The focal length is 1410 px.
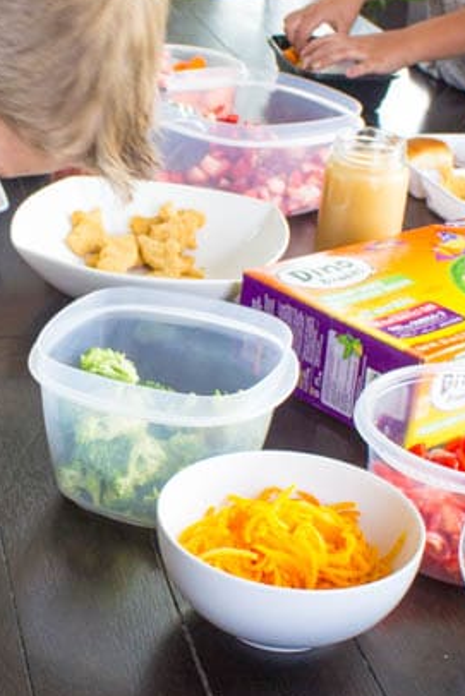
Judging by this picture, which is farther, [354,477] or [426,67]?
[426,67]

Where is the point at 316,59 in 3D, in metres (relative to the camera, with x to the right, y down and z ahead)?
(0.13, -0.45, 2.17)

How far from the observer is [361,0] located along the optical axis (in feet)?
8.22

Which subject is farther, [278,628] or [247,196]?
[247,196]

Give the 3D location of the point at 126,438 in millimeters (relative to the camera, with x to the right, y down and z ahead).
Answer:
(-84, 70, 1108)

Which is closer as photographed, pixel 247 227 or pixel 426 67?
pixel 247 227

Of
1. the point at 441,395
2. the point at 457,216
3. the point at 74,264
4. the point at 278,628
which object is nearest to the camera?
the point at 278,628

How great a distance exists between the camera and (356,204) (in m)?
1.60

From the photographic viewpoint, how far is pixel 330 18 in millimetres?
2470

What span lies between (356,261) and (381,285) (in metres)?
0.05

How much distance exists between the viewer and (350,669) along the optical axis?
1.01 meters

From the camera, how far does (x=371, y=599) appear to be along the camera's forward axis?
0.97m

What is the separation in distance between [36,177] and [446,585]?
1.01 meters

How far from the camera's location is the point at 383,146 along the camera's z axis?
1.59 meters

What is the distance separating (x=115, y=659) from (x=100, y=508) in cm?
18

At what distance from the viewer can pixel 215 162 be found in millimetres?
1746

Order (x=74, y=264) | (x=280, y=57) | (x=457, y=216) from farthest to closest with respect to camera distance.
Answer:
(x=280, y=57) → (x=457, y=216) → (x=74, y=264)

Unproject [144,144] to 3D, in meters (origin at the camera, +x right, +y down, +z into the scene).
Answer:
(-0.07, -0.17, 1.19)

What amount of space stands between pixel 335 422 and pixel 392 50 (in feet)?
3.46

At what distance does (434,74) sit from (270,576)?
168 centimetres

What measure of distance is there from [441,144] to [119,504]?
93 cm

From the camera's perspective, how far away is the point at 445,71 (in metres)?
2.46

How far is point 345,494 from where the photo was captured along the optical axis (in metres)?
1.10
